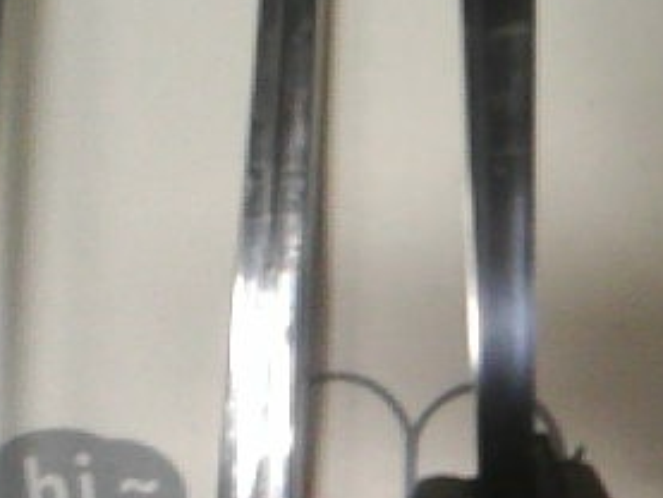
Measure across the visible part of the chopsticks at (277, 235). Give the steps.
True size ≈ 1.2 cm
Endpoints: (240, 233), (324, 239)
Apparent size = √((324 − 240)² + (239 − 233)²) = 84 px
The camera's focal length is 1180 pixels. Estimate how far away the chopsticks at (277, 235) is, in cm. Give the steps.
Distance = focal length × true size / apparent size = 1180 × 1.2 / 84 = 16.9 cm
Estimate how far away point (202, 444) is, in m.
0.18
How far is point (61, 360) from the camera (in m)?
0.18
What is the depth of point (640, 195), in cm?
16.0
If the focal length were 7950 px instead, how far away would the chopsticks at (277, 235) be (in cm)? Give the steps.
Distance = focal length × true size / apparent size = 7950 × 1.2 / 84 = 113.6 cm
